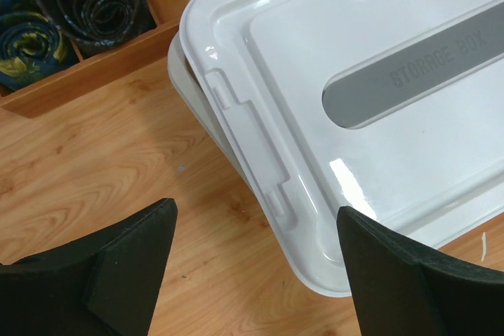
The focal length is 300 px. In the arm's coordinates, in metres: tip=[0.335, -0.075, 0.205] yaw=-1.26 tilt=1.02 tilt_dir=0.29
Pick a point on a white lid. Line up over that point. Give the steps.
White lid: at (432, 162)
Going straight down, the gripper lands at: (249, 211)
Offset right in the image ≈ 0.111 m
Offset up in the image ≈ 0.032 m
Image right, in the arm's axes = (cos(yaw), sin(yaw)) = (cos(-1.26), sin(-1.26)) = (0.306, -0.952)
Image up, in the arm's axes = (-sin(yaw), cos(yaw)) = (0.952, 0.306)
Move = offset right × image right + offset up × image up = 0.111 × (0.306, -0.952) + 0.032 × (0.952, 0.306) = (0.064, -0.096) m
Goal = tip + move = (0.335, -0.075) + (0.064, -0.096) = (0.399, -0.171) m
Length of the move = √(0.064² + (-0.096)²) = 0.115 m
Lined up already (within 0.02 m)? 0.115 ≥ 0.02, so no
